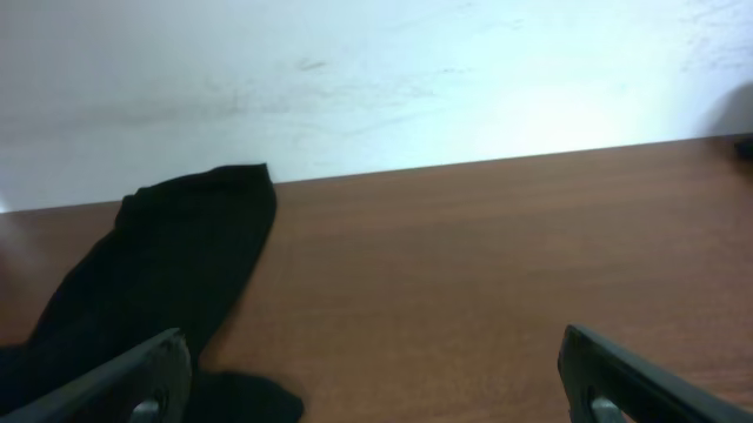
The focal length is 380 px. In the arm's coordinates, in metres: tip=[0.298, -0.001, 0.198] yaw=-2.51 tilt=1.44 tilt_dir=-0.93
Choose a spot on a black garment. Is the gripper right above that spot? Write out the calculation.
Black garment: at (165, 270)
Spot straight below the gripper: below the image
Error right in the image ≈ -0.255 m
Error up in the image ≈ 0.257 m
Image right, in the arm's axes = (cos(yaw), sin(yaw)) = (cos(-2.51), sin(-2.51)) = (-0.807, -0.590)
Image up, in the arm's axes = (-sin(yaw), cos(yaw)) = (0.590, -0.807)
Move = error right × image right + error up × image up = -0.255 × (-0.807, -0.590) + 0.257 × (0.590, -0.807) = (0.357, -0.057) m
Target = tip + move = (0.298, -0.001) + (0.357, -0.057) = (0.655, -0.058) m
Distance to move = √(0.357² + (-0.057)²) = 0.362 m
Lined up (within 0.02 m)? 0.362 ≥ 0.02, so no
